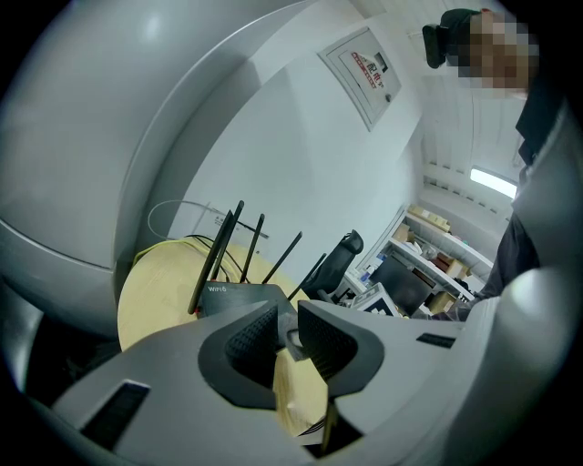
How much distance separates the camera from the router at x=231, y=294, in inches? 11.0 inches
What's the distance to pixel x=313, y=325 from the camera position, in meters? 0.083 meters
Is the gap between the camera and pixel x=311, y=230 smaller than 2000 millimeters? yes
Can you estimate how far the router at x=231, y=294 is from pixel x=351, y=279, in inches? 66.2 inches
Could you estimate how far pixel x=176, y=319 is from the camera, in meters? 0.184 meters
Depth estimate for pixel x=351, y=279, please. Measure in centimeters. 161.9 centimeters
